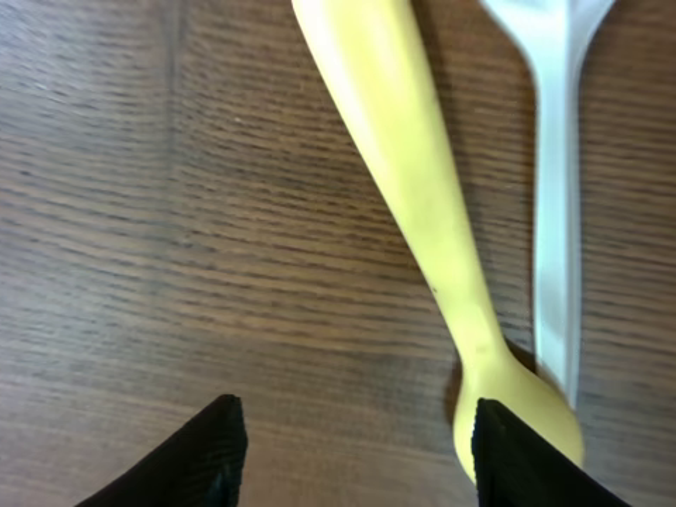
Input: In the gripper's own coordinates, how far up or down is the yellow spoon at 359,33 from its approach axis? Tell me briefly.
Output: The gripper should go 7.3 centimeters up.
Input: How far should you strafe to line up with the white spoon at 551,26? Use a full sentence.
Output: The left/right gap between the gripper fingers and the white spoon at 551,26 measures 4.0 centimeters right.
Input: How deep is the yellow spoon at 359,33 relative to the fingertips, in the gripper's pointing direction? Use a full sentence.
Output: Measured along the approach axis, the fingertips are short of the yellow spoon at 359,33 by 2.9 centimeters.
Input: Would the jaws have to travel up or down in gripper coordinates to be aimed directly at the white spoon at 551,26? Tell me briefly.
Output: Go up.
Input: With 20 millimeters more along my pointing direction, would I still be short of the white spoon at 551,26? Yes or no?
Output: Yes.
